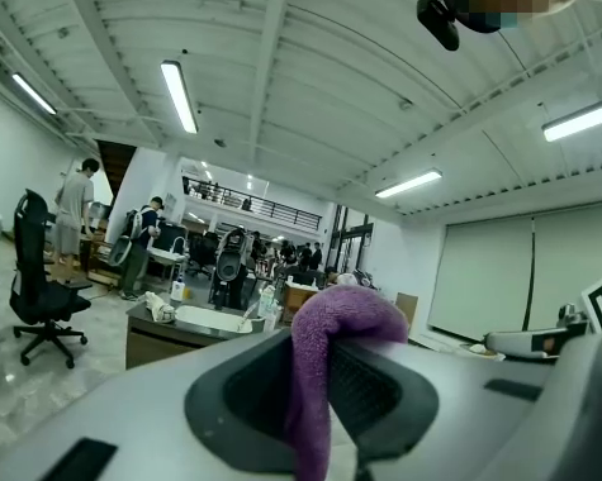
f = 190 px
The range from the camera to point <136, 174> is 289.6 cm.
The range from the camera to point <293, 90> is 170.4 cm.
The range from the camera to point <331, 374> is 8.4 cm.
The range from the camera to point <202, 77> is 160.4 cm.
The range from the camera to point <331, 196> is 392.6 cm.
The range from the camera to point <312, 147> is 269.4 cm.
